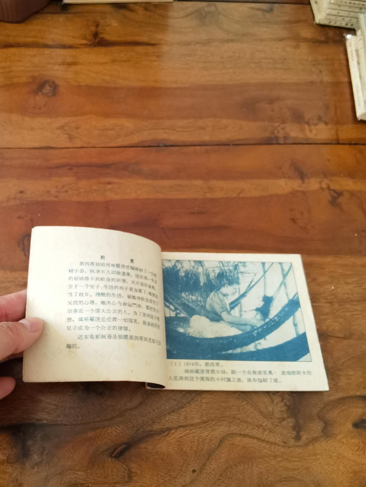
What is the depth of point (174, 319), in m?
0.248
